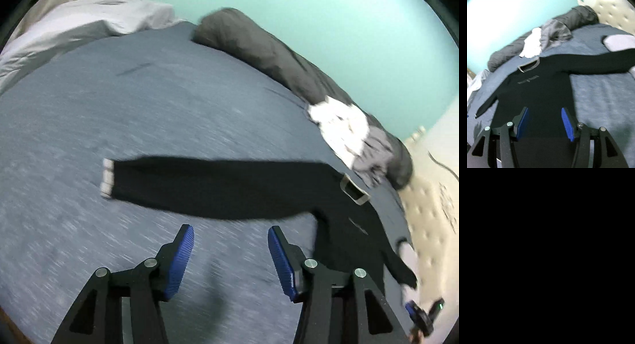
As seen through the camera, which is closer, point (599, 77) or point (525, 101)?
point (599, 77)

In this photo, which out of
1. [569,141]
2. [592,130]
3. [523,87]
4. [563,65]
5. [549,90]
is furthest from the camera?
[523,87]

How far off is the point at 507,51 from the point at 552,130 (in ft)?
3.54

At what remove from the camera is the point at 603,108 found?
6.87 inches

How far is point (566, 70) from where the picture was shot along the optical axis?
323 millimetres

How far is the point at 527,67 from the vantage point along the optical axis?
0.54m

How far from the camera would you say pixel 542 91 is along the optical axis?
32.3 cm

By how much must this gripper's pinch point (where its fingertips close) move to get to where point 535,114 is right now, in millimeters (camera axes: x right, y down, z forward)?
(-45, 64, 139)

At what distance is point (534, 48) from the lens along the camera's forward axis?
687 millimetres

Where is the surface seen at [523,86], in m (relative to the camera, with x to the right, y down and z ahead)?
(-0.144, 0.013, 0.406)

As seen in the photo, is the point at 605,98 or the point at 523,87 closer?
the point at 605,98

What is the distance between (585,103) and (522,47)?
951 mm

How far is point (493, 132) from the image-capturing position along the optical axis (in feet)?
0.18

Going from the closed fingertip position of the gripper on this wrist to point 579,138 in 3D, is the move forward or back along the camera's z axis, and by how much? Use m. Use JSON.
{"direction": "back", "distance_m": 0.069}

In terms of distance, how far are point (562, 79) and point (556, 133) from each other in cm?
19.9

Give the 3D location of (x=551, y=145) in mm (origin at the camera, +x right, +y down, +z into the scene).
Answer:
(4, 160, 166)

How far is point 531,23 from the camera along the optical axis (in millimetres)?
903

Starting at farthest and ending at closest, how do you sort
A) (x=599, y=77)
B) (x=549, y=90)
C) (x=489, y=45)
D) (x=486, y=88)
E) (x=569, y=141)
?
1. (x=489, y=45)
2. (x=486, y=88)
3. (x=549, y=90)
4. (x=599, y=77)
5. (x=569, y=141)

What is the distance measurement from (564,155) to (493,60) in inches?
51.72

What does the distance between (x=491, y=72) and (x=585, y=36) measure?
147.3 cm

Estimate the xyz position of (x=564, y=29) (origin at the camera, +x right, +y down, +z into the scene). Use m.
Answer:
(0.128, -0.485, 0.574)

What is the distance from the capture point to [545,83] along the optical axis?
34.9 centimetres

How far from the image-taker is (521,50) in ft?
2.94

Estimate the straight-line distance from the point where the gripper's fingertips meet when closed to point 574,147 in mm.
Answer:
129

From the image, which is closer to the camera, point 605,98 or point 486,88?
point 605,98

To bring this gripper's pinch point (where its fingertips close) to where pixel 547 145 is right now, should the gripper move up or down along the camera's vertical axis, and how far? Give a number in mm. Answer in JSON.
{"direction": "down", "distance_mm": 118}

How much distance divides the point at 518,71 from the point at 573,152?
1.815 ft
